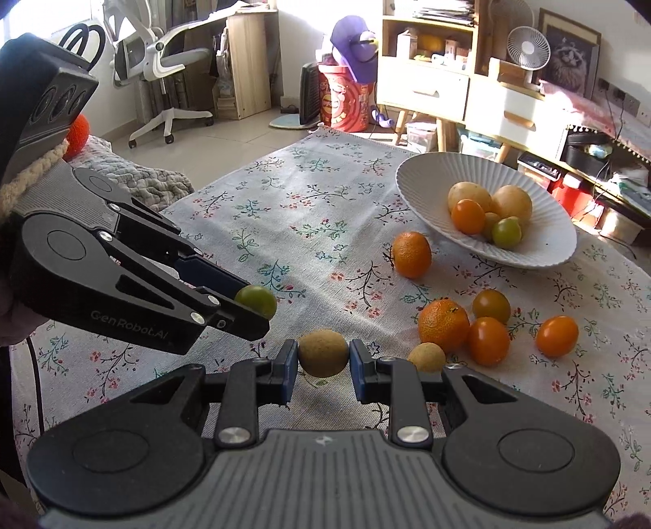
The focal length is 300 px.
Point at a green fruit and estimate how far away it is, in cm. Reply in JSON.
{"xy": [258, 298], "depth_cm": 17.9}
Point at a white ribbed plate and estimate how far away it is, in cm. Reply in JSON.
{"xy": [426, 179], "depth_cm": 31.4}
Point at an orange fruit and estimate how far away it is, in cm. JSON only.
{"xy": [444, 324], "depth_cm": 18.3}
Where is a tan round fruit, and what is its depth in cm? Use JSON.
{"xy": [462, 190], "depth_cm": 28.0}
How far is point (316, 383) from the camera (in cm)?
18.3
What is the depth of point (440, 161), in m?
0.334
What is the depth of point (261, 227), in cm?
28.8
